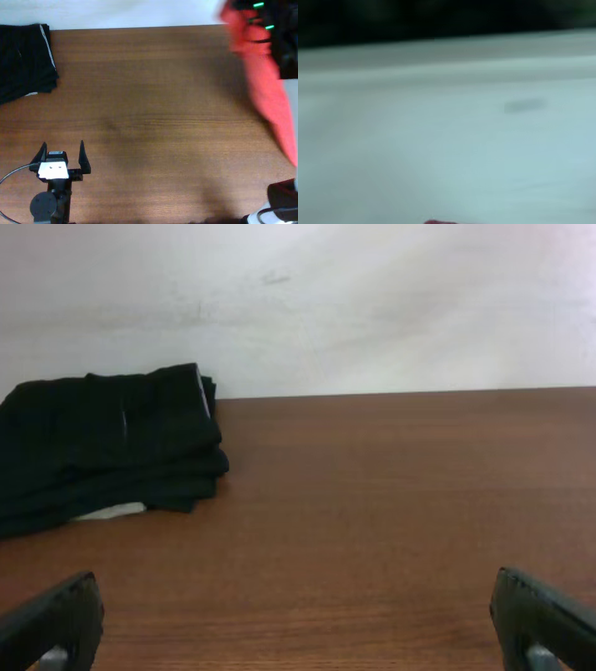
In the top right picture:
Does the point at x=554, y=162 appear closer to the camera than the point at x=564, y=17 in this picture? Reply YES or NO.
NO.
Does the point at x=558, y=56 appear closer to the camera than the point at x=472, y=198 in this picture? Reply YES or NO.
YES.
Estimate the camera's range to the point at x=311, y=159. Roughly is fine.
19 in.
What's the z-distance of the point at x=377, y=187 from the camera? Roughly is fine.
20 in.
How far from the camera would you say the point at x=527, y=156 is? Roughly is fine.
18 in.
